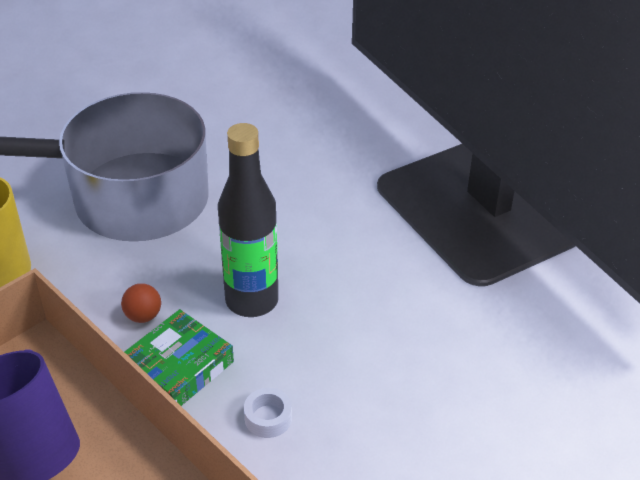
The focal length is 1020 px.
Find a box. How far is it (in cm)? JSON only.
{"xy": [181, 355], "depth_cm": 104.6}
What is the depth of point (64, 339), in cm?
109.4
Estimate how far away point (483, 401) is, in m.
1.042
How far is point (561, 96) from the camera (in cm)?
102.3
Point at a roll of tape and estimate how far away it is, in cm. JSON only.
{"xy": [268, 400], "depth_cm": 103.0}
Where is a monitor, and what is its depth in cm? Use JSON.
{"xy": [520, 128], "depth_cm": 110.2}
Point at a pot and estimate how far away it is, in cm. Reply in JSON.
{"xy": [130, 152], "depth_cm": 131.8}
